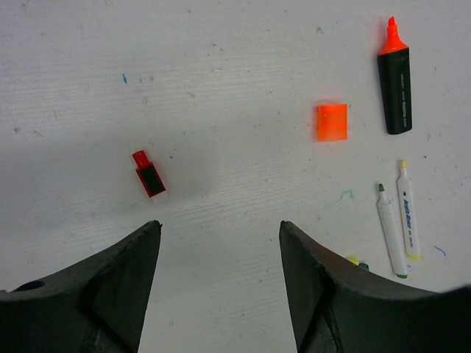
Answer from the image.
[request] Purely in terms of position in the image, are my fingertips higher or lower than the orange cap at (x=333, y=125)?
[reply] Lower.
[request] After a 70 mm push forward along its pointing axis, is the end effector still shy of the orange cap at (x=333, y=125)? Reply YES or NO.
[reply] YES.
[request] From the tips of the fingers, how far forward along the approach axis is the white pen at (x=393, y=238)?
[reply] 2.6 in.
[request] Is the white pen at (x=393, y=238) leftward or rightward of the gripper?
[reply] Right.
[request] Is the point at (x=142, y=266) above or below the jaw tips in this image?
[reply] Below.
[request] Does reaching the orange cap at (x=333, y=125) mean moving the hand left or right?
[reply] Right.
